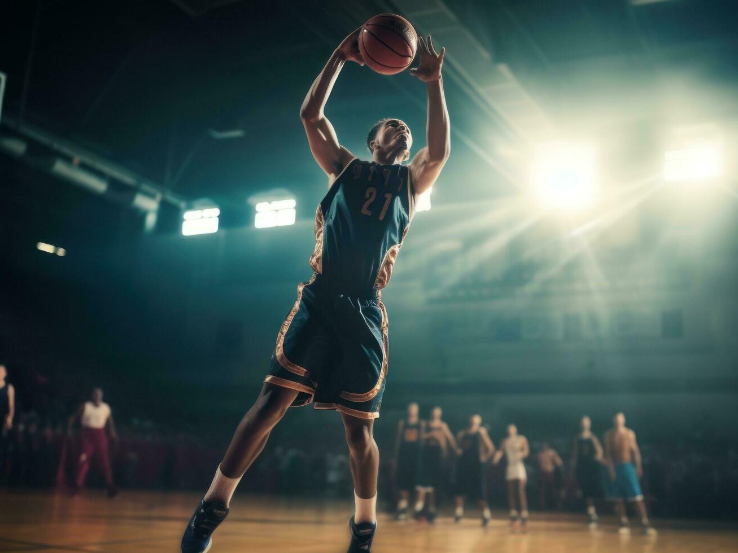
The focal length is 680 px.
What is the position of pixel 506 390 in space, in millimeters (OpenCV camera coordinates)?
(2938, 2436, 14416)

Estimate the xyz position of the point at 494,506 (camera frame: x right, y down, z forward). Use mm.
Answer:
(2463, 4498, 13228)

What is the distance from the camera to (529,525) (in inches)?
341

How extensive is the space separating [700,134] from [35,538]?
41.0 ft

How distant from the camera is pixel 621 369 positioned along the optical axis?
13585 millimetres

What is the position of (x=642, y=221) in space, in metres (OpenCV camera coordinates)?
(5.44, -1.09, 13.39)

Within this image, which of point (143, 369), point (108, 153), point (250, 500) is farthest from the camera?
point (143, 369)

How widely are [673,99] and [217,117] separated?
8.61 metres

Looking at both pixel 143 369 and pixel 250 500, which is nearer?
pixel 250 500

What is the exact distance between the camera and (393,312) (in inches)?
625

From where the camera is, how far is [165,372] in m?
17.8

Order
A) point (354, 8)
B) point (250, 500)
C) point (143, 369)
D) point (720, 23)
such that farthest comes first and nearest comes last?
point (143, 369) > point (250, 500) > point (720, 23) > point (354, 8)

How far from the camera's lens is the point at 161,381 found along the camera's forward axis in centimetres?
1773

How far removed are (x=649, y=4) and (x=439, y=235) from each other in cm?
740

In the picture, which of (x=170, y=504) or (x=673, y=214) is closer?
(x=170, y=504)

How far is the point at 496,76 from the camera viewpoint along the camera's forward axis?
8.99 meters

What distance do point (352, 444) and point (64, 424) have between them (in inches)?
519

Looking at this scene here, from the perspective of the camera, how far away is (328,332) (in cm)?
263

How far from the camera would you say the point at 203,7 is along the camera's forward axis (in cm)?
848

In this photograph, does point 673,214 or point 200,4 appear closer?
point 200,4

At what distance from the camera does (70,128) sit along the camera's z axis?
13148 mm

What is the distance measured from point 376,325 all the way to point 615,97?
32.9 feet

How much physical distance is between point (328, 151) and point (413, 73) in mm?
475
